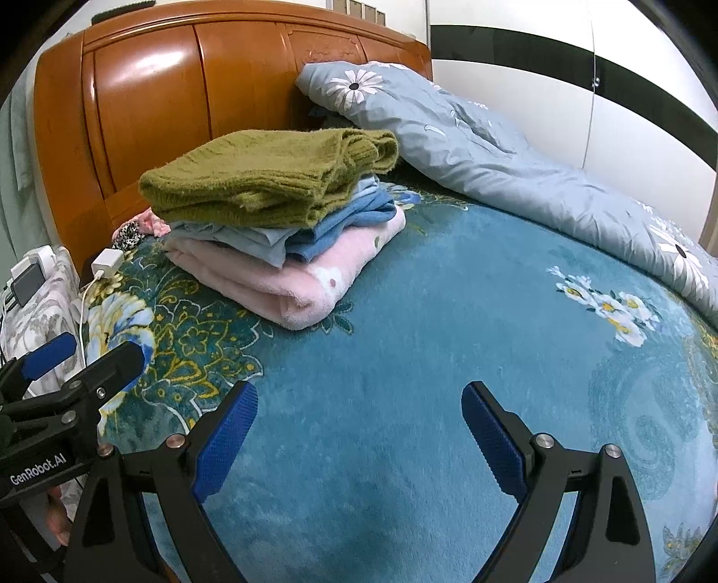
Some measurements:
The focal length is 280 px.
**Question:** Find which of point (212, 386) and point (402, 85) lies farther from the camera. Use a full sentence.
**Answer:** Out of point (212, 386) and point (402, 85), the one further from the camera is point (402, 85).

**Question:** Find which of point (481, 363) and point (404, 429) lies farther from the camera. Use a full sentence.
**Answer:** Out of point (481, 363) and point (404, 429), the one further from the camera is point (481, 363).

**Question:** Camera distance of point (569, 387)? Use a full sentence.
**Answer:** The distance between the lens and point (569, 387) is 0.196 meters.

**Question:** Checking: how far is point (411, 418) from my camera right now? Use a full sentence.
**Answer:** In this image, the depth of point (411, 418) is roughly 0.189 meters.

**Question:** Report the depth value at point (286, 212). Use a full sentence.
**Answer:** From the look of it, point (286, 212) is 0.203 meters from the camera.

